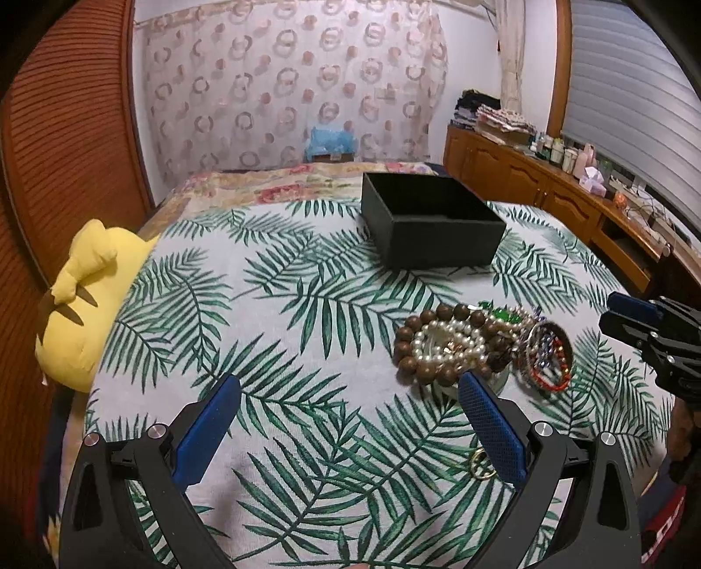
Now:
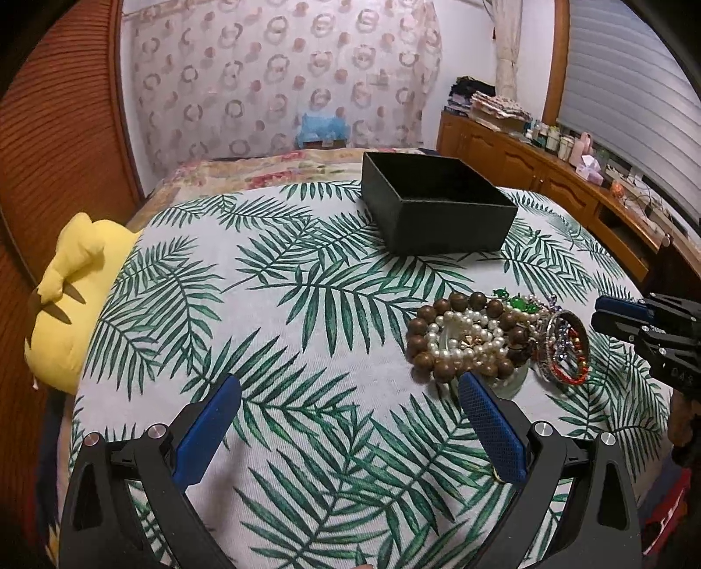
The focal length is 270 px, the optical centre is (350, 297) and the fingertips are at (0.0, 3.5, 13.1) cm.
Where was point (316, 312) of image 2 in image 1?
[314, 320]
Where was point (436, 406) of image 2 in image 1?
[418, 405]
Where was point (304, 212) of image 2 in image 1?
[307, 228]
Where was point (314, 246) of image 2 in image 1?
[315, 260]
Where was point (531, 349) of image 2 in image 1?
[509, 356]
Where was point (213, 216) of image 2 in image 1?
[223, 229]
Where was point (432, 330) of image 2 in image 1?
[418, 338]
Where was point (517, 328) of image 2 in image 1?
[498, 336]
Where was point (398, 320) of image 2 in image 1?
[387, 329]
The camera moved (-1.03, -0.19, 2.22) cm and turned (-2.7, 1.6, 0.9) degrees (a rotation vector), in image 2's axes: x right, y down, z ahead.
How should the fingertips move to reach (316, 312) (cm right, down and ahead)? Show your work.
Same point in image 1: (314, 320)
Lens distortion: small
Corrected for the turn = (314, 320) rotated by (2.7, -1.6, -0.9) degrees = (307, 308)
Shift in x = 307 − 316 = -9 px, too small to triangulate
Estimated depth ≈ 19.1 cm
Right of the camera = (x − centre x) × depth / focal length = (316 − 350) × 19.1 / 270 = -2.4 cm
Down from the camera = (y − centre y) × depth / focal length = (312 − 297) × 19.1 / 270 = 1.1 cm
From the fingertips = (right, down, depth) − fingertips = (-2.4, 1.1, 19.1) − (0.0, 3.5, 13.1) = (-2.4, -2.4, 6.0) cm
Between the fingers? no
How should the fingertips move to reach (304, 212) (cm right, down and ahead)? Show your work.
Same point in image 1: (307, 228)
Lens distortion: small
Corrected for the turn = (307, 228) rotated by (2.7, -1.6, -0.9) degrees = (297, 215)
Shift in x = 297 − 304 = -7 px, too small to triangulate
Estimated depth ≈ 28.5 cm
Right of the camera ≈ -5.1 cm
Down from the camera ≈ -9.5 cm
From the fingertips = (right, down, depth) − fingertips = (-5.1, -9.5, 28.5) − (0.0, 3.5, 13.1) = (-5.1, -13.0, 15.4) cm
Between the fingers? no
